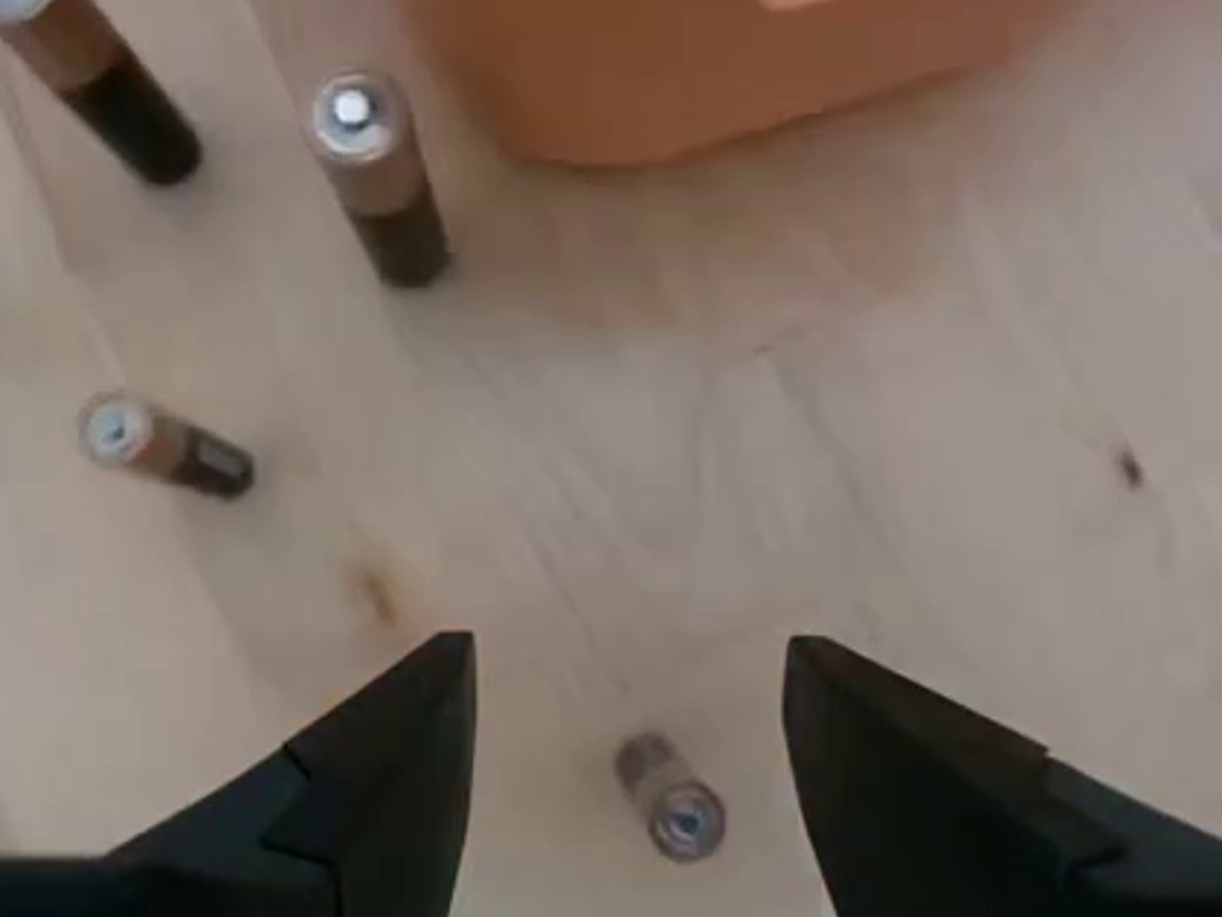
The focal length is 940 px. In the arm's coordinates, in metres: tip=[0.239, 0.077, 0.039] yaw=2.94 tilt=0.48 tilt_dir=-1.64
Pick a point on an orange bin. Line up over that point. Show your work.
Orange bin: pixel (622, 71)
Where the gripper would land: (631, 645)
Error right in the picture ≈ -0.002 m
Error up in the picture ≈ 0.078 m
Picture right, in the arm's axes = (cos(yaw), sin(yaw)) = (cos(2.94), sin(2.94)) = (-0.980, 0.200)
Picture up, in the arm's axes = (-sin(yaw), cos(yaw)) = (-0.200, -0.980)
Move = error right × picture right + error up × picture up = -0.002 × (-0.980, 0.200) + 0.078 × (-0.200, -0.980) = (-0.014, -0.077) m
Goal = tip + move = (0.239, 0.077) + (-0.014, -0.077) = (0.225, 0.000) m
Length of the move = √((-0.014)² + (-0.077)²) = 0.078 m
Lined up to begin with (within 0.02 m)? 0.078 ≥ 0.02, so no
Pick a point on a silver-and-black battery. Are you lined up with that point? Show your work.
Silver-and-black battery: pixel (674, 802)
Where the gripper would land: (631, 645)
Error right in the picture ≈ 0.006 m
Error up in the picture ≈ -0.026 m
Picture right, in the arm's axes = (cos(yaw), sin(yaw)) = (cos(2.94), sin(2.94)) = (-0.980, 0.200)
Picture up, in the arm's axes = (-sin(yaw), cos(yaw)) = (-0.200, -0.980)
Move = error right × picture right + error up × picture up = 0.006 × (-0.980, 0.200) + (-0.026) × (-0.200, -0.980) = (-0.001, 0.027) m
Goal = tip + move = (0.239, 0.077) + (-0.001, 0.027) = (0.238, 0.104) m
Length of the move = √((-0.001)² + 0.027²) = 0.027 m
Lined up (within 0.02 m)? 0.027 ≥ 0.02, so no
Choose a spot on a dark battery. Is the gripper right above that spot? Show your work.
Dark battery: pixel (358, 129)
Where the gripper would land: (631, 645)
Error right in the picture ≈ -0.035 m
Error up in the picture ≈ 0.065 m
Picture right, in the arm's axes = (cos(yaw), sin(yaw)) = (cos(2.94), sin(2.94)) = (-0.980, 0.200)
Picture up, in the arm's axes = (-sin(yaw), cos(yaw)) = (-0.200, -0.980)
Move = error right × picture right + error up × picture up = -0.035 × (-0.980, 0.200) + 0.065 × (-0.200, -0.980) = (0.021, -0.071) m
Goal = tip + move = (0.239, 0.077) + (0.021, -0.071) = (0.260, 0.006) m
Length of the move = √(0.021² + (-0.071)²) = 0.074 m
Lined up (within 0.02 m)? 0.074 ≥ 0.02, so no
